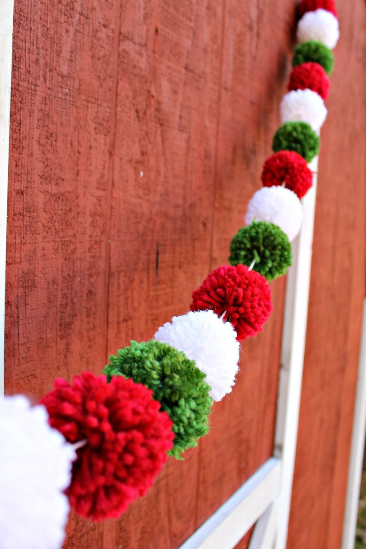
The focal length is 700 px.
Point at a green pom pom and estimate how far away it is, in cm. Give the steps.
Pixel: (168, 387)
Endpoints: (132, 341), (207, 432)
Span in the image = √((207 − 132)² + (432 − 341)²) = 118 px
True span ≈ 7.4 cm
Depth = focal length × true span ÷ span in the image = 700 × 7.4 ÷ 118 = 43.9 cm
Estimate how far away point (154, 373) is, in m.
0.431
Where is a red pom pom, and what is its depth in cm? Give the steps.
Pixel: (109, 440)
Endpoints: (96, 376), (122, 511)
Span in the image = √((122 − 96)² + (511 − 376)²) = 137 px
True span ≈ 7.5 cm
Depth = focal length × true span ÷ span in the image = 700 × 7.5 ÷ 137 = 38.3 cm
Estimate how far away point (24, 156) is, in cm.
51.1
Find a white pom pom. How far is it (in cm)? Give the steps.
Pixel: (205, 347)
Endpoints: (178, 316), (234, 382)
Span in the image = √((234 − 178)² + (382 − 316)²) = 87 px
True span ≈ 5.7 cm
Depth = focal length × true span ÷ span in the image = 700 × 5.7 ÷ 87 = 45.9 cm
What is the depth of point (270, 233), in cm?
60.6
